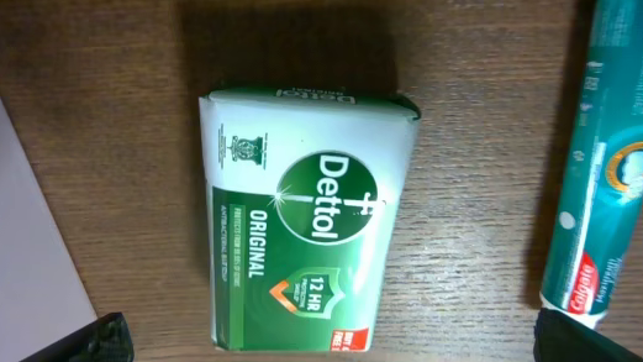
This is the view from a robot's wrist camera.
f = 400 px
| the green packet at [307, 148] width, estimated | 5 centimeters |
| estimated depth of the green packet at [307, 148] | 10 centimeters |
